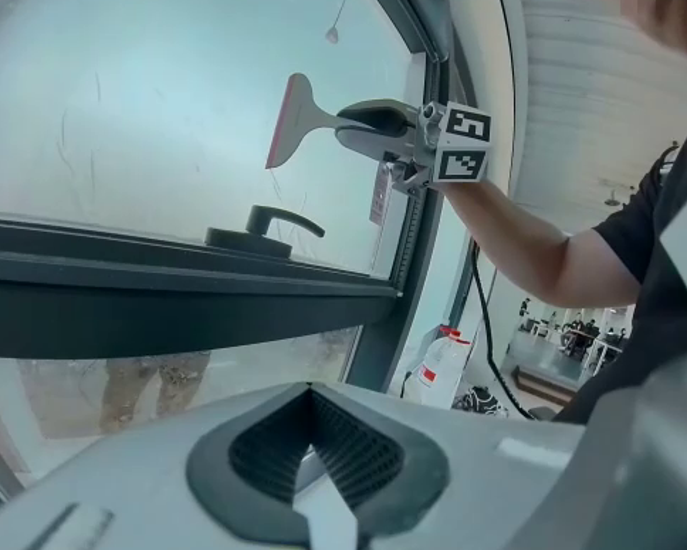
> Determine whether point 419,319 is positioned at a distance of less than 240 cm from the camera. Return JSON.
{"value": true}
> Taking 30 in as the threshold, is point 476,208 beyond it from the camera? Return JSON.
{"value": false}
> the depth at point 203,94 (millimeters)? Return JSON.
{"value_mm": 170}
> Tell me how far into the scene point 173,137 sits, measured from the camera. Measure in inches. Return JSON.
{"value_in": 6}
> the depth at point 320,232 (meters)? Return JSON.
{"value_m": 0.33}
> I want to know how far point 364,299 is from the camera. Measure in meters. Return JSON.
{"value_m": 0.43}
